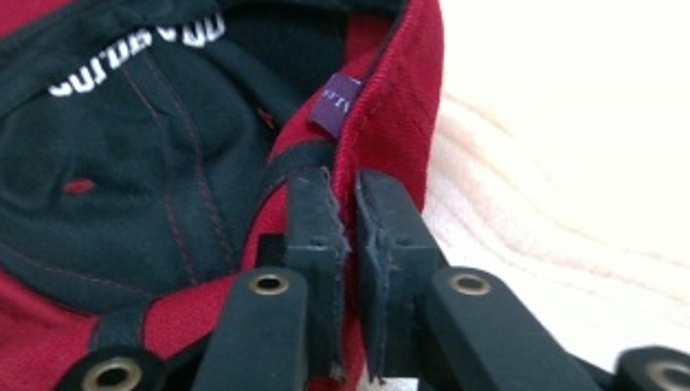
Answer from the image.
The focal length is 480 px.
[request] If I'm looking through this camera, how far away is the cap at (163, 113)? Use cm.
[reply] Roughly 16.0 centimetres.
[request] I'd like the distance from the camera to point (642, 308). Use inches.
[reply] Its depth is about 5.2 inches.
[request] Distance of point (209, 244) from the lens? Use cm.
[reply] I'd estimate 12.8 centimetres.
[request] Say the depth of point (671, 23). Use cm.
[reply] Estimated at 17.5 centimetres.
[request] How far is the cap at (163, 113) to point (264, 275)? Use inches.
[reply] My estimate is 4.4 inches.
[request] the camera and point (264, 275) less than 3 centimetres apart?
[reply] No
